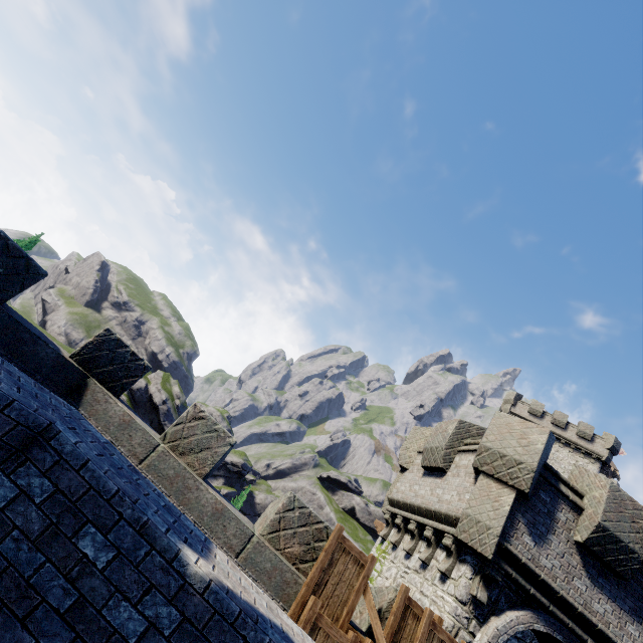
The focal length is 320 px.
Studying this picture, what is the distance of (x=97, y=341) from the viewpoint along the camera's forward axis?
7191mm

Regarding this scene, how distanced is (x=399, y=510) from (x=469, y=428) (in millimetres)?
3826

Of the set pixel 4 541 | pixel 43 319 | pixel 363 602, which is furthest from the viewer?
pixel 43 319

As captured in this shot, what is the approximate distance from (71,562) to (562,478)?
35.0 ft

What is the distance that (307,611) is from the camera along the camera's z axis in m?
5.67

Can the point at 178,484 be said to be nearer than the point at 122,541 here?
No

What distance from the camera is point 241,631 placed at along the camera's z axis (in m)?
2.90

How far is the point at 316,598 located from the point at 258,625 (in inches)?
144

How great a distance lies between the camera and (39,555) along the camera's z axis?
9.21 ft

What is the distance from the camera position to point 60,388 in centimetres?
666

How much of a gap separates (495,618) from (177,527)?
829cm

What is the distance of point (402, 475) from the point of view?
12.9m

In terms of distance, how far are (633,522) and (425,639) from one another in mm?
6119

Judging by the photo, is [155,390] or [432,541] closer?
[432,541]

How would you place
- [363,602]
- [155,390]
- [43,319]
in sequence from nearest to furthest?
1. [363,602]
2. [155,390]
3. [43,319]

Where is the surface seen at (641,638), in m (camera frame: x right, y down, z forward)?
(7.51, 7.44, 7.54)

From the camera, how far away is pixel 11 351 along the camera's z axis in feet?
19.7

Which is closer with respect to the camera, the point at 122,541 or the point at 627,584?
the point at 122,541

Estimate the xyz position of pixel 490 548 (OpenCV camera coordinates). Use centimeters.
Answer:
(399, 534, 757)

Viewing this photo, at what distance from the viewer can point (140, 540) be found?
299 centimetres

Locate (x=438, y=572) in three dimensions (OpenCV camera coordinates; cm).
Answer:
(306, 655, 841)

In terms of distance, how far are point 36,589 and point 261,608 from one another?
2004 mm

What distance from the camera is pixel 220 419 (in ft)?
222
